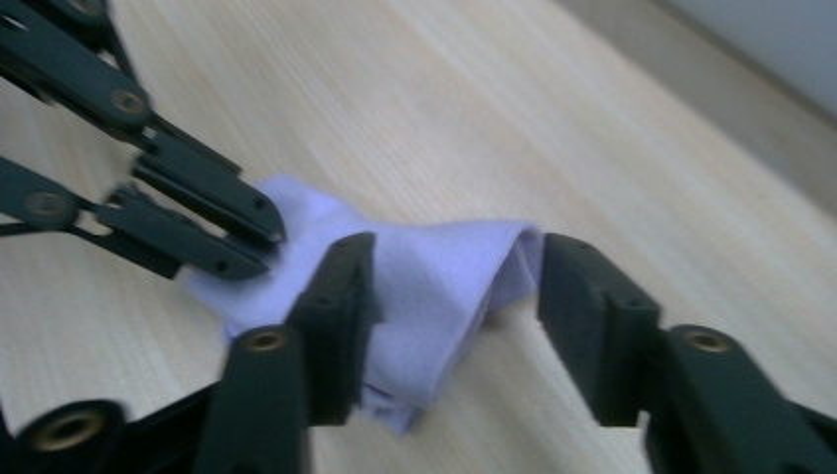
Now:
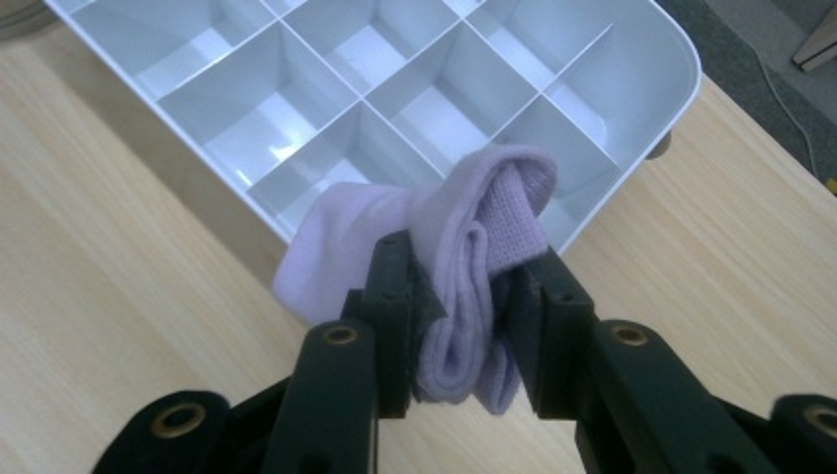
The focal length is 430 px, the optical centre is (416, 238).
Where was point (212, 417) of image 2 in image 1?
on the gripper
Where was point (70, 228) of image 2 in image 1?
[463, 71]
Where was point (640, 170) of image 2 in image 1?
out of view
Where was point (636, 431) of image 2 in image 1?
on the gripper
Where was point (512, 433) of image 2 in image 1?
out of view
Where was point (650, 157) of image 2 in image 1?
out of view
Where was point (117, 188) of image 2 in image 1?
[522, 27]
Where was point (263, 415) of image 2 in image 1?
on the gripper
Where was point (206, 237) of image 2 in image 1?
[656, 94]
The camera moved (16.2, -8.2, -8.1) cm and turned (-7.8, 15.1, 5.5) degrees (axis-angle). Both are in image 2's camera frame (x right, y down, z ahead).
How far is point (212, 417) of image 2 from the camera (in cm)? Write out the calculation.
Match in image 1: it moves with the camera, so can't triangulate
Depth by eye ≈ 5.7 cm
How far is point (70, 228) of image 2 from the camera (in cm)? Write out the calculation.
Match in image 1: (463, 71)
Lens distortion: small
Corrected for the turn = (463, 71) rotated by (7.8, -15.1, -5.5) degrees = (328, -2)
Shift in x = 328 - 70 = 258 px
Pixels from centre = 328 - 416 = -88 px
Depth = (focal length · move right - pixels from centre · move ahead) / shift = (430 · 16.2 - (-88) · (-8.1)) / 258 = (6966 - 712.8) / 258 = 6253.2 / 258 = 24.2 cm
